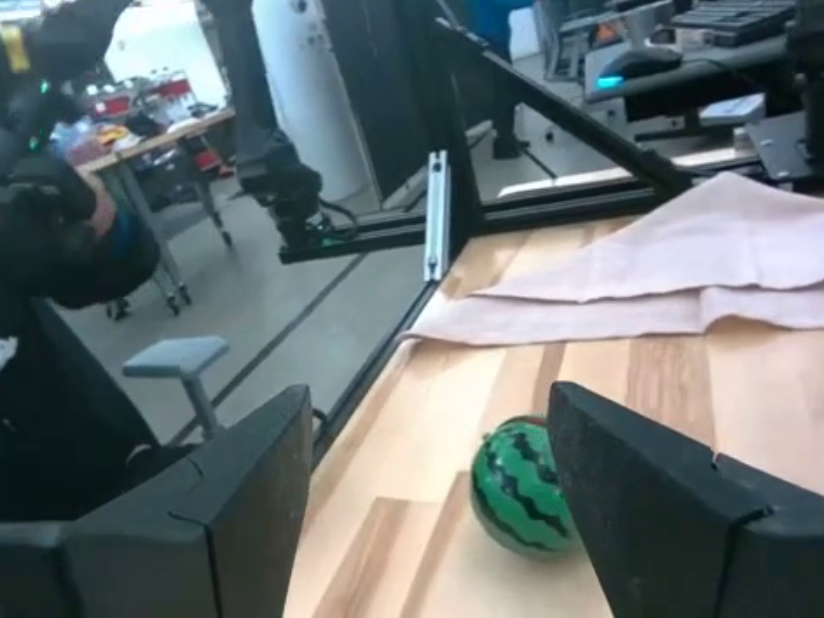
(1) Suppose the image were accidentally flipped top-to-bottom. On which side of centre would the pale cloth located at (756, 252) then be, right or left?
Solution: Right.
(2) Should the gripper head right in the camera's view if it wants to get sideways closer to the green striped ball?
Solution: Yes.
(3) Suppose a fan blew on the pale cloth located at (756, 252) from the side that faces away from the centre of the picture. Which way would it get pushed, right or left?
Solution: Left.
